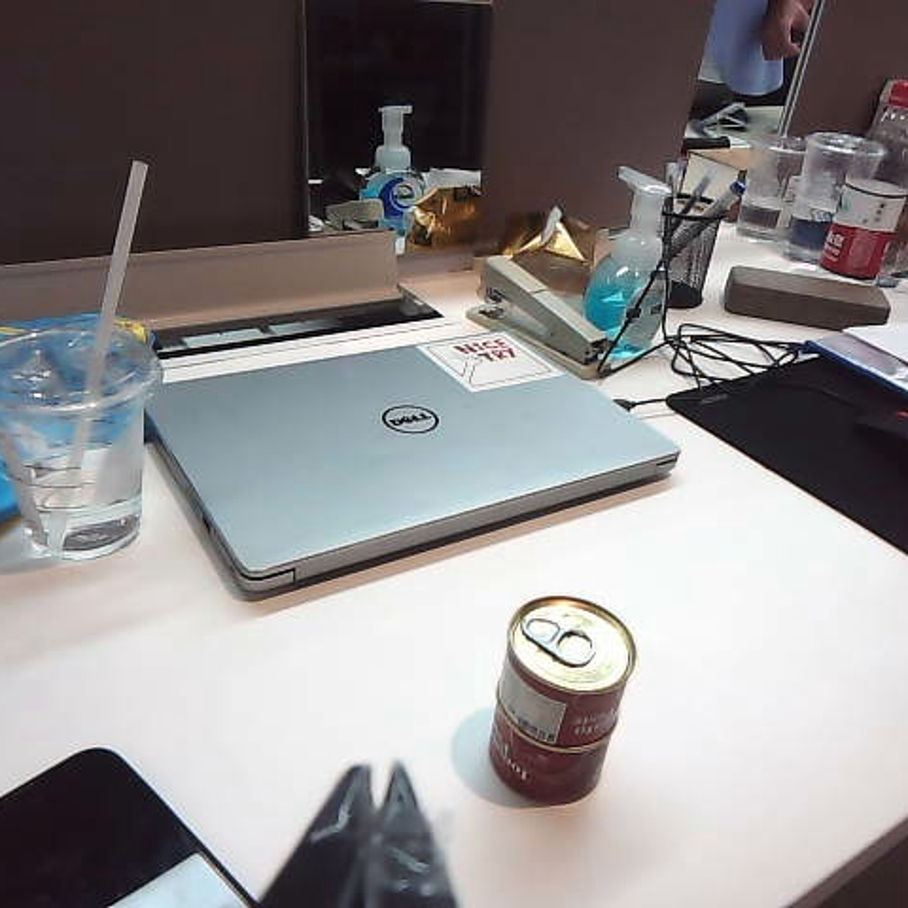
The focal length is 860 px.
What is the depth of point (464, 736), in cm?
40.5
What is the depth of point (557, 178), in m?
0.988
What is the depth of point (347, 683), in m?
0.424
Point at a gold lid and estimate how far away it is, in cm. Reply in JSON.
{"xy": [568, 642], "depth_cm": 36.3}
